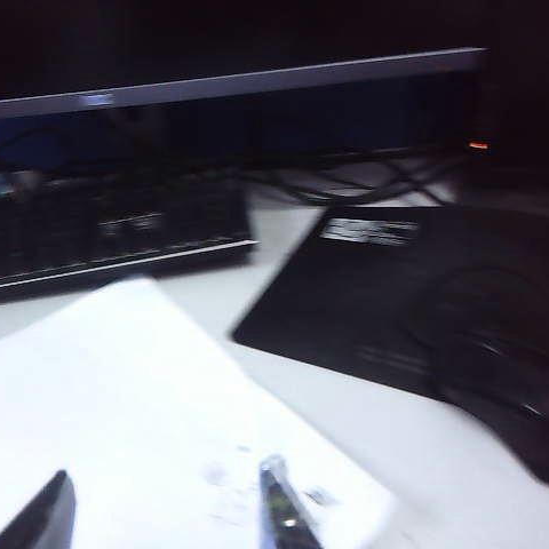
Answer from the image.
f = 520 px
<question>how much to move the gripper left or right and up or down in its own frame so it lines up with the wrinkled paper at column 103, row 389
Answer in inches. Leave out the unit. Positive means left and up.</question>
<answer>[+2.8, -6.9]</answer>
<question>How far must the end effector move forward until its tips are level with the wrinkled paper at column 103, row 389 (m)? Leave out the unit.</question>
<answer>0.200</answer>
